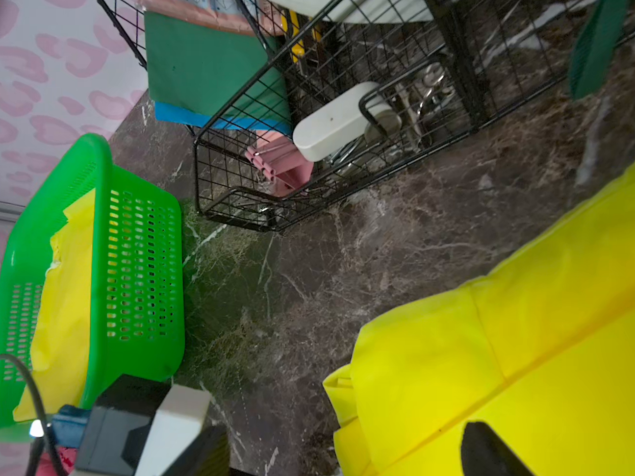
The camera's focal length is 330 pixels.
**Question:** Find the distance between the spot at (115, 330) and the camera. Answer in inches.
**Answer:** 11.3 inches

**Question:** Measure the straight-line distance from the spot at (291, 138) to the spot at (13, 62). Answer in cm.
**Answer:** 50.1 centimetres

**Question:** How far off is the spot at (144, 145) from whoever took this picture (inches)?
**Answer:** 19.9 inches

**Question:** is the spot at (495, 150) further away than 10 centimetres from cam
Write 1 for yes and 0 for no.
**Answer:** 1

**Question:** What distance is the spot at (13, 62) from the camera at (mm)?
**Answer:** 511 millimetres

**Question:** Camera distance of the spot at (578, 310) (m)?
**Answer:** 0.139 metres

